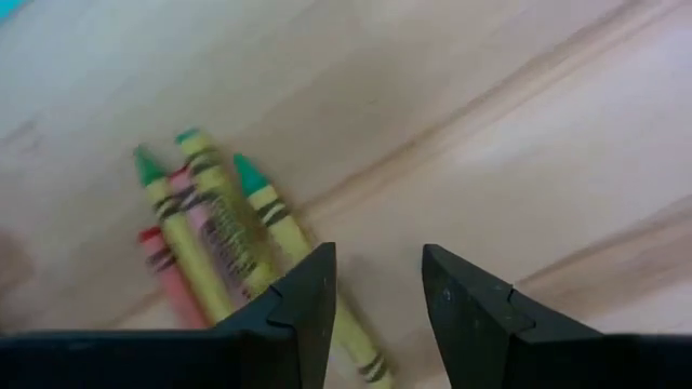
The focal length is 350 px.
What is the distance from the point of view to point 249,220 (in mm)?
113

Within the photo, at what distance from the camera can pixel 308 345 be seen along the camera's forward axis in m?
0.065

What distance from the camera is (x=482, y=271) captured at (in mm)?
84

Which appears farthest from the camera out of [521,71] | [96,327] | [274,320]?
[96,327]

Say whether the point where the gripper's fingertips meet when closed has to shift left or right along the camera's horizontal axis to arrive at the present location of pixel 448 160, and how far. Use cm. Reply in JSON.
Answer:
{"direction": "right", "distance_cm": 2.0}

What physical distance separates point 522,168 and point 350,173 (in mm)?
51

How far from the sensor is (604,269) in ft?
0.347

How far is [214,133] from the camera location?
0.368 ft

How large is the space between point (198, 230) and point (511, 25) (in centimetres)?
11.3

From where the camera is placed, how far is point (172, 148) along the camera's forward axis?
0.115 m

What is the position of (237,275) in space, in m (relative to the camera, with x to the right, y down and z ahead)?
(-0.036, 0.025, 0.114)

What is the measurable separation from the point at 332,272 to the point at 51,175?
0.357ft

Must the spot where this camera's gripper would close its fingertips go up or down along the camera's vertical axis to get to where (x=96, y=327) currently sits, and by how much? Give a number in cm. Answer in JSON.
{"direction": "down", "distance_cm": 3.0}

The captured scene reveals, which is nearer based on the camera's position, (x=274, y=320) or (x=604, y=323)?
(x=274, y=320)

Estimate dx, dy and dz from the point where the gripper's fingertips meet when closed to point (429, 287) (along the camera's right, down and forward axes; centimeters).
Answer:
(1.2, 0.6, -1.2)

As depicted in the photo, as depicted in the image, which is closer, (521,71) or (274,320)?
(274,320)

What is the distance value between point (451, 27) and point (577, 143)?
0.163ft

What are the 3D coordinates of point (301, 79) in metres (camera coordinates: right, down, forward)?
(-0.015, -0.036, 0.106)

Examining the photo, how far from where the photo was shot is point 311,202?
4.43 inches

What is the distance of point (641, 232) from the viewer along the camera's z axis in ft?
0.338

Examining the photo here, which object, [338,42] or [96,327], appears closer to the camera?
[338,42]

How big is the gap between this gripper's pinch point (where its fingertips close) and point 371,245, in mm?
6

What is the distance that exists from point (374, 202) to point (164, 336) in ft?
0.266

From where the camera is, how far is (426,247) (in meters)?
0.103

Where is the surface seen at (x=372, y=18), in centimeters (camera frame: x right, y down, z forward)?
(0.7, -5.2, 10.1)

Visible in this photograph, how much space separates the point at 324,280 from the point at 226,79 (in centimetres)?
7.1

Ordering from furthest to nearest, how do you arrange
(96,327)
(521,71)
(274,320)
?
(96,327) → (521,71) → (274,320)
